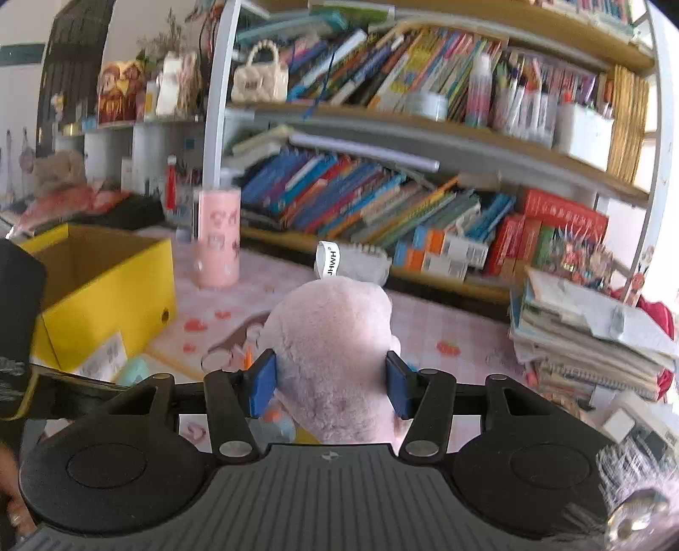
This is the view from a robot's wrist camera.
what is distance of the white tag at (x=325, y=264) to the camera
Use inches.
6.4
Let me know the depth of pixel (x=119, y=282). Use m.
0.283
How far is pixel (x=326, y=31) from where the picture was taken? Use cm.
51.3
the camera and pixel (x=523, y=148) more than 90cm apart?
no
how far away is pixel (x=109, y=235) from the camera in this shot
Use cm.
39.2
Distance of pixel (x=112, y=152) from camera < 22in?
no
